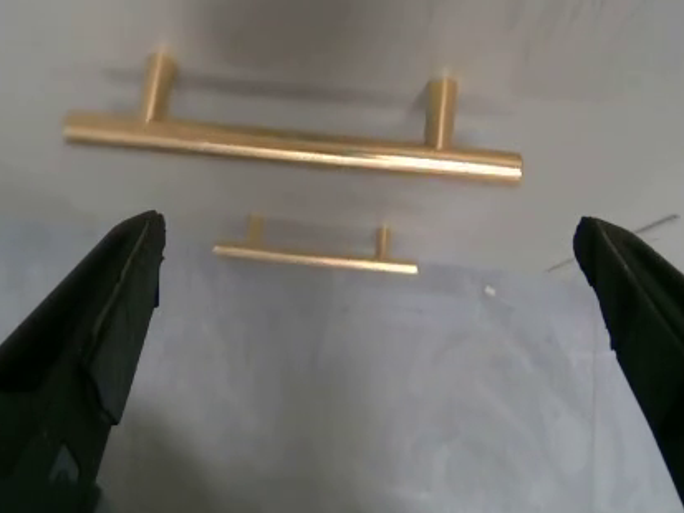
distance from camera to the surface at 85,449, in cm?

8.2 cm.

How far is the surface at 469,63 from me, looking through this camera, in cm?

19.2 cm.

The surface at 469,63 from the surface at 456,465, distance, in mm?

484 mm.

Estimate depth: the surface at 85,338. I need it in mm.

83 mm.

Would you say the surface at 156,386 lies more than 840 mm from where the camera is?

No.

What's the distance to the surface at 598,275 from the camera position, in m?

0.116 m.

